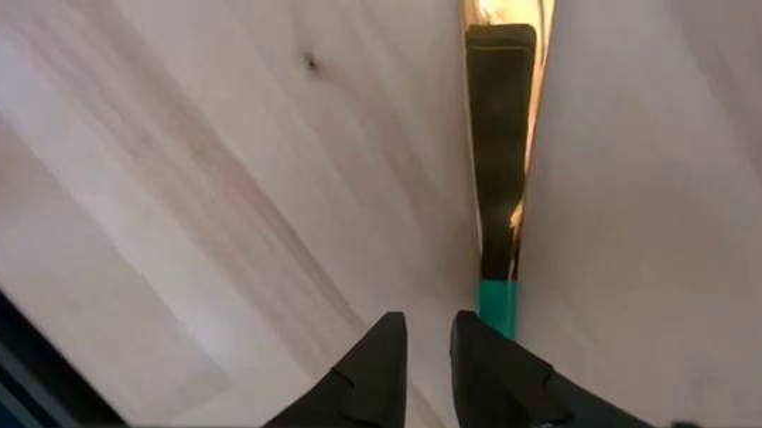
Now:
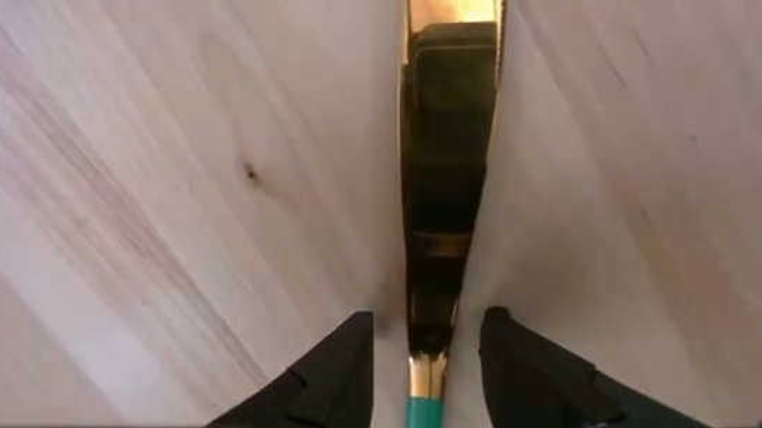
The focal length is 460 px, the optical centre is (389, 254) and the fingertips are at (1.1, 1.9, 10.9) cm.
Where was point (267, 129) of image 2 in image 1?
[329, 16]
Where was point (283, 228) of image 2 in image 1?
[345, 117]
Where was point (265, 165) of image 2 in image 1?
[326, 55]
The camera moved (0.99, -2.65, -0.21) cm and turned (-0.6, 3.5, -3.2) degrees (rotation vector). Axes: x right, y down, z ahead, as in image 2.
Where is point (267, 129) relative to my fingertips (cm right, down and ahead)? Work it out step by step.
Match in image 1: (329, 16)
Lens distortion: small
With the camera's turn undone = (329, 16) rotated by (0.6, -3.5, 3.2) degrees = (314, 4)
Parallax in y = 4 - 129 = -125 px
Pixels from centre = 4 - 254 = -250 px
Depth = (focal length * move down - pixels from centre * move ahead) / parallax = (460 * (-2.65) - (-250) * (-0.21)) / (-125) = (-1219 - 52.5) / (-125) = -1271.5 / (-125) = 10.2 cm
Right of the camera = (x - centre x) * depth / focal length = (267 - 389) * 10.2 / 460 = -2.7 cm
Down from the camera = (y - centre y) * depth / focal length = (129 - 254) * 10.2 / 460 = -2.8 cm
From the fingertips = (right, down, depth) - fingertips = (-2.7, -2.8, 10.2) - (1.1, 1.9, 10.9) = (-3.8, -4.7, -0.7) cm
Between the fingers? no
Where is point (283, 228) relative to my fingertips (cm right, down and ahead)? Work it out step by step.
Match in image 1: (345, 117)
Lens distortion: small
With the camera's turn undone = (345, 117) rotated by (0.6, -3.5, 3.2) degrees = (324, 108)
Parallax in y = 108 - 228 = -120 px
Pixels from centre = 108 - 254 = -146 px
Depth = (focal length * move down - pixels from centre * move ahead) / parallax = (460 * (-2.65) - (-146) * (-0.21)) / (-120) = (-1219 - 30.66) / (-120) = -1249.66 / (-120) = 10.4 cm
Right of the camera = (x - centre x) * depth / focal length = (283 - 389) * 10.4 / 460 = -2.4 cm
Down from the camera = (y - centre y) * depth / focal length = (228 - 254) * 10.4 / 460 = -0.6 cm
From the fingertips = (right, down, depth) - fingertips = (-2.4, -0.6, 10.4) - (1.1, 1.9, 10.9) = (-3.5, -2.5, -0.5) cm
Between the fingers? no
